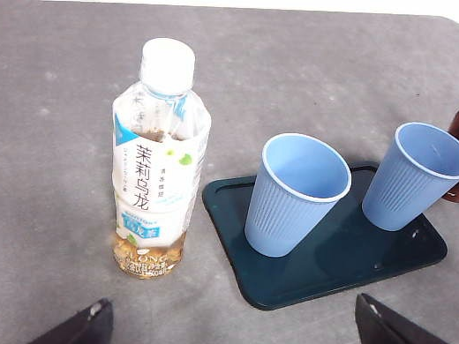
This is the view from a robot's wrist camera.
Moving the bottle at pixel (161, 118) so it sits at the blue cup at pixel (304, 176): farther from the camera, or closer to the camera?
Farther.
To put the blue cup where the bottle is, should it go right or left in the photo?
Left.
For grasp planning: is the width of the bottle more than 3 cm? Write 1 for yes and 0 for no.
1
Is the blue cup less wide than 3 cm? Write 1 for yes and 0 for no.
0
To get to the bottle, does the blue cup need to travel up or down in the frame?
Up.
